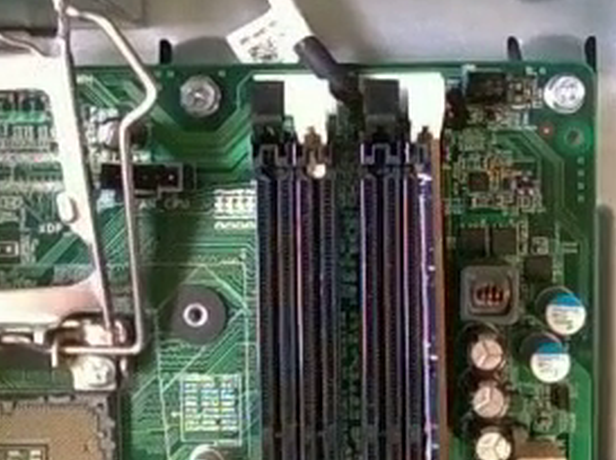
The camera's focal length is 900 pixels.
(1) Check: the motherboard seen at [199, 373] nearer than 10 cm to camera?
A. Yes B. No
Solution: B
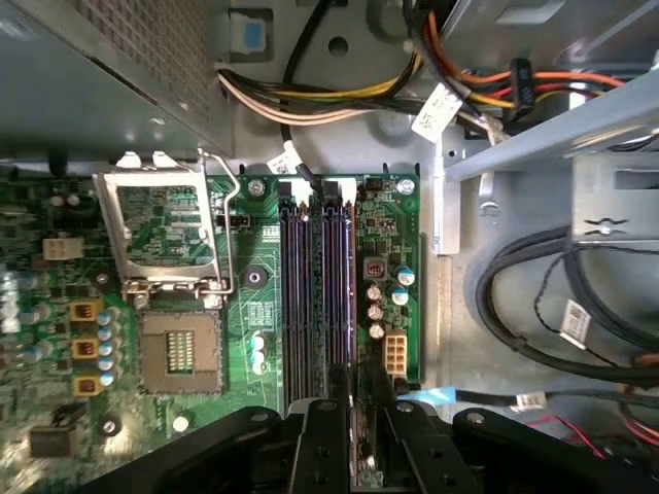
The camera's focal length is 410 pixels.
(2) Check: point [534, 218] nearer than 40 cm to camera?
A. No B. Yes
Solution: B
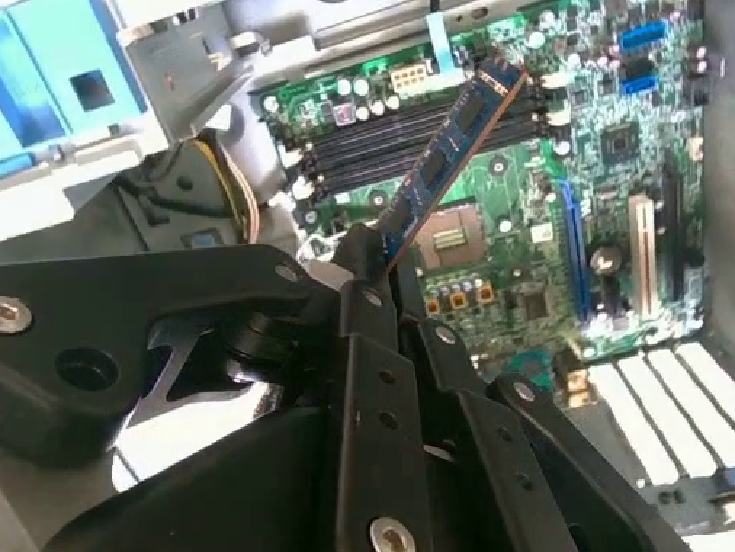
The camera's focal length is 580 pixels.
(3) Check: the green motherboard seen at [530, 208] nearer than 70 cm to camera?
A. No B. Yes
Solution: B
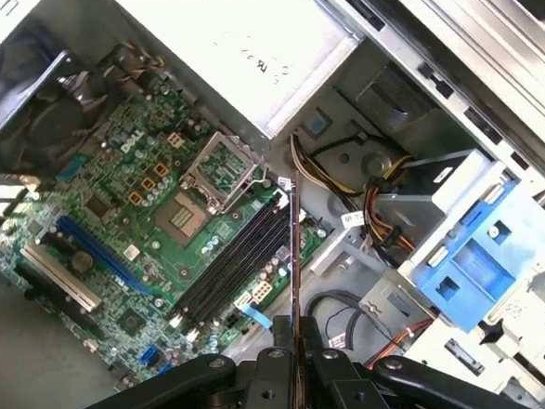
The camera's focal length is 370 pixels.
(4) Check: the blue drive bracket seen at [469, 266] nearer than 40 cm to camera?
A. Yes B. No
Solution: A
